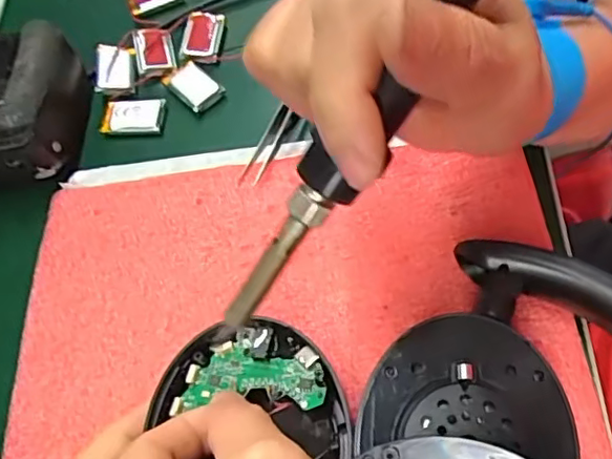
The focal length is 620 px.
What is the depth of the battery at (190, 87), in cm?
32.7
